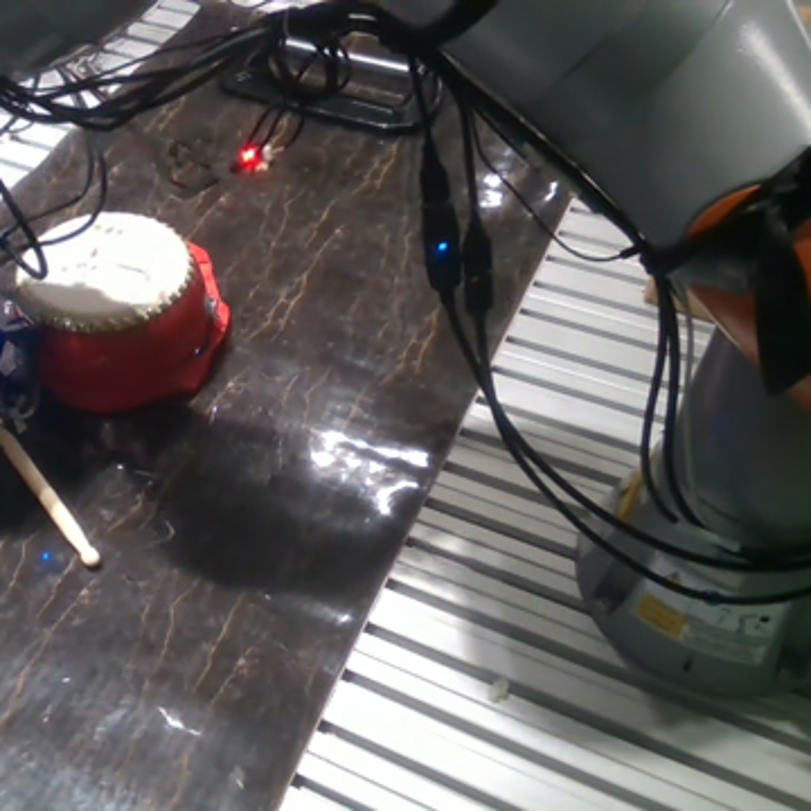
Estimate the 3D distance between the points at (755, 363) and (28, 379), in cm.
61.7
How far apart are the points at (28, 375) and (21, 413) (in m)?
0.046
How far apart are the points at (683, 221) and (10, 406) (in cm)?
61.9
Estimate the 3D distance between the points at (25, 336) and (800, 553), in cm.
62.2
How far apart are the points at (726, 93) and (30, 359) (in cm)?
62.0
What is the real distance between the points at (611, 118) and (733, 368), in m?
0.144
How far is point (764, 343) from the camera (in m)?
0.510
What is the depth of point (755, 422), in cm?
66.4
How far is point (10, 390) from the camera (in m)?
0.927
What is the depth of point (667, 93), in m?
0.487
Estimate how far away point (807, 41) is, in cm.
49.1
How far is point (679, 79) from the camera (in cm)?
48.4
